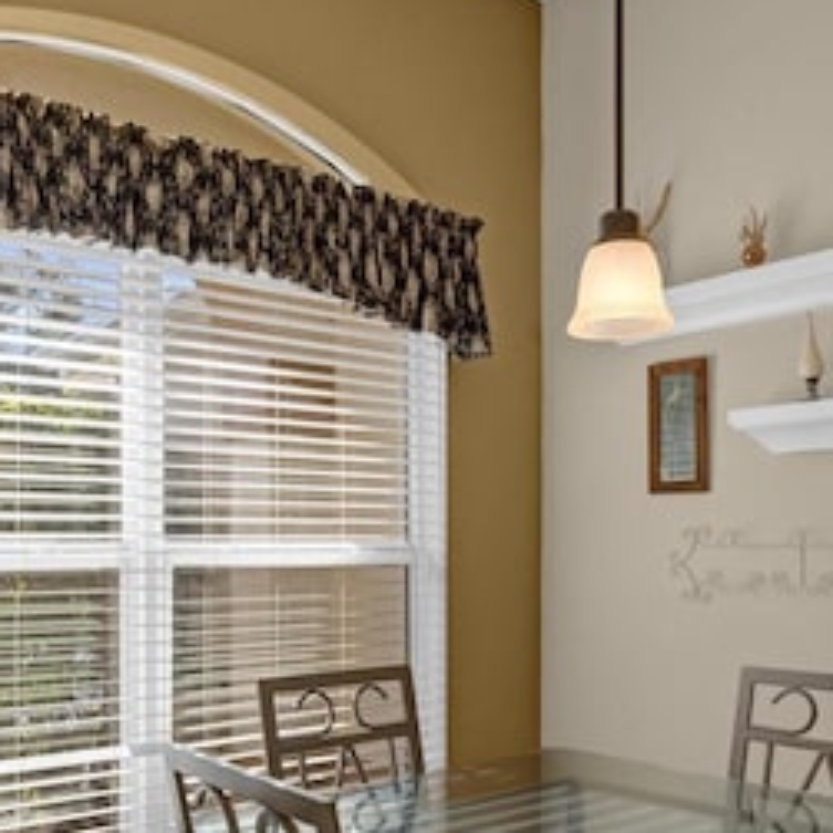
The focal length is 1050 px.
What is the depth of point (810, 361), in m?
2.689
